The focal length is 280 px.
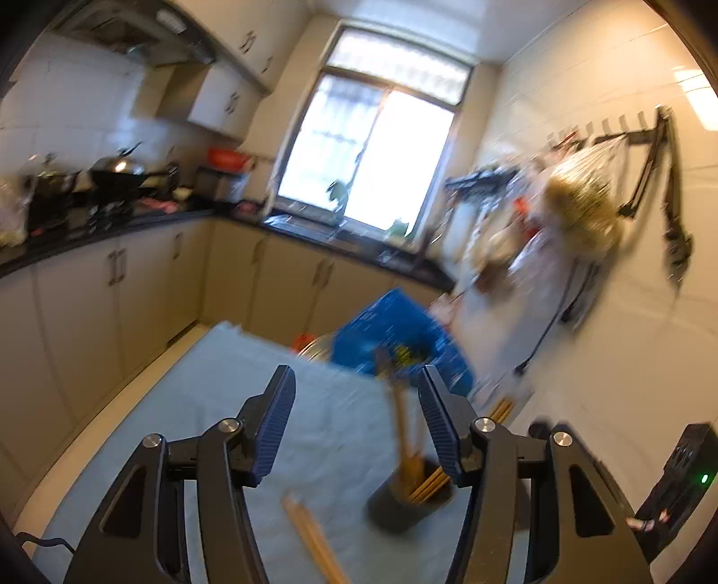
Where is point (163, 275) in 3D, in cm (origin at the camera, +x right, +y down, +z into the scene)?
(-92.8, -11.5, 108.3)

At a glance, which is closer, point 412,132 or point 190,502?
point 190,502

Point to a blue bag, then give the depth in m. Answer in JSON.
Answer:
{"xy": [395, 333], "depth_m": 0.864}

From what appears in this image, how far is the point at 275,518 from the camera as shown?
0.241 meters

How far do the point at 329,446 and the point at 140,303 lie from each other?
1103 mm

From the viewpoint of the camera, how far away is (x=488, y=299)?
1.056 meters

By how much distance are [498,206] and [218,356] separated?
1186mm

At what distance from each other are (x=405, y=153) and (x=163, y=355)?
2095mm

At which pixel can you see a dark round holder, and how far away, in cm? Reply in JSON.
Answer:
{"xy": [404, 506], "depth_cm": 23.1}

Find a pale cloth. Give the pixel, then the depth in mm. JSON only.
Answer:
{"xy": [202, 404], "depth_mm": 354}

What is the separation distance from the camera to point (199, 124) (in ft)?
3.750

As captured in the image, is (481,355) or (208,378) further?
(481,355)

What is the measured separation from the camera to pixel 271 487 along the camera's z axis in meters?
0.281

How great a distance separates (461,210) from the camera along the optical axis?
160.1cm

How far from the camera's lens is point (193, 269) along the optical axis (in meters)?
1.359

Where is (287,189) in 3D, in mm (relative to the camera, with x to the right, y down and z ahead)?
(-539, -848, 1978)

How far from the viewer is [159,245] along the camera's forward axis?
97.8cm

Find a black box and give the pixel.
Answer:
[677,485]

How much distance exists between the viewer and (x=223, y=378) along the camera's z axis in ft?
1.399

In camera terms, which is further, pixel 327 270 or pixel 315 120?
pixel 315 120

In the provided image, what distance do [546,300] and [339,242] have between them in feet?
3.838
